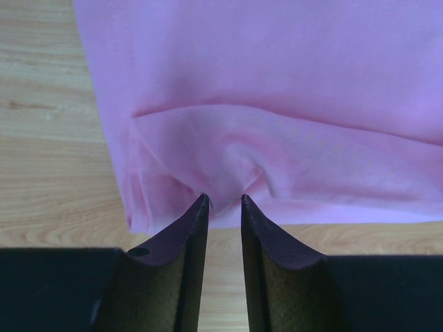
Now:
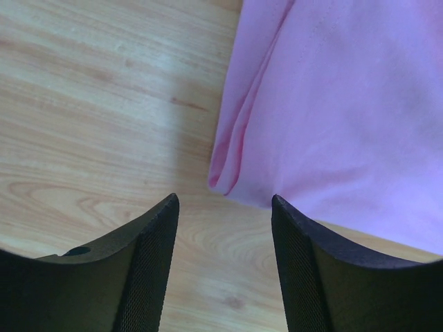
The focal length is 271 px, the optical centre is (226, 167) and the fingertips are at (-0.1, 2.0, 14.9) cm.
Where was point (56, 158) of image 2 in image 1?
out of view
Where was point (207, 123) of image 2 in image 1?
[60, 121]
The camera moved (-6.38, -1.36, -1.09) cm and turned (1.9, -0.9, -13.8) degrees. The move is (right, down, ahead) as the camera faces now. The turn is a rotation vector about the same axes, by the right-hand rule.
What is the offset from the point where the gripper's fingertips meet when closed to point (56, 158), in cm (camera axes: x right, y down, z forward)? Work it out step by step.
Match in image 1: out of view, so can't triangulate
Estimated depth ≈ 15.8 cm
Right of the camera = (x − centre x) × depth ÷ focal length = (56 − 226) × 15.8 ÷ 271 = -9.9 cm
Down from the camera = (y − centre y) × depth ÷ focal length = (158 − 167) × 15.8 ÷ 271 = -0.5 cm
From the fingertips = (right, down, depth) − fingertips = (-9.9, -0.5, 15.8) − (-0.1, 2.0, 14.9) = (-9.8, -2.5, 0.9) cm
Is that point where the fingertips would close? no
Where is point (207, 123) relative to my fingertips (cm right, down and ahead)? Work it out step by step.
Match in image 1: (60, 121)
Lens distortion: small
With the camera's turn undone = (60, 121) rotated by (-1.9, 0.9, 13.8) degrees = (81, 93)
Parallax in x = 81 − 207 = -126 px
Pixels from centre = 81 − 226 = -145 px
Depth = (focal length × move right − pixels from centre × move ahead) ÷ parallax = (271 × (-6.38) − (-145) × (-1.09)) ÷ (-126) = (-1728.98 − 158.05) ÷ (-126) = -1887.03 ÷ (-126) = 15.0 cm
Right of the camera = (x − centre x) × depth ÷ focal length = (207 − 226) × 15.0 ÷ 271 = -1.1 cm
Down from the camera = (y − centre y) × depth ÷ focal length = (123 − 167) × 15.0 ÷ 271 = -2.4 cm
From the fingertips = (right, down, depth) − fingertips = (-1.1, -2.4, 15.0) − (-0.1, 2.0, 14.9) = (-1.0, -4.4, 0.1) cm
Is that point where the fingertips would close? no
